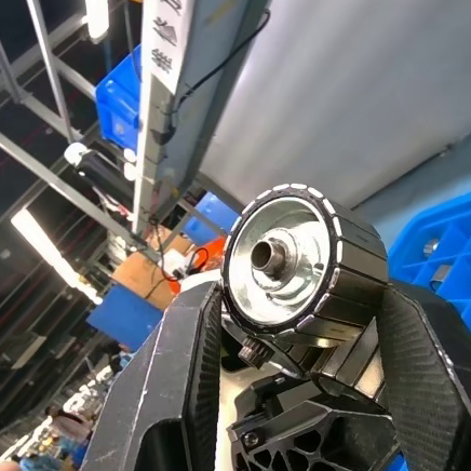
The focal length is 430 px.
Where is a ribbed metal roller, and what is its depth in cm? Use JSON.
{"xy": [304, 271], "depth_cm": 9.9}
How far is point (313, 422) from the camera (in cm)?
10.8
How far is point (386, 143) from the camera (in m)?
0.862
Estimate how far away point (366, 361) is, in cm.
12.9
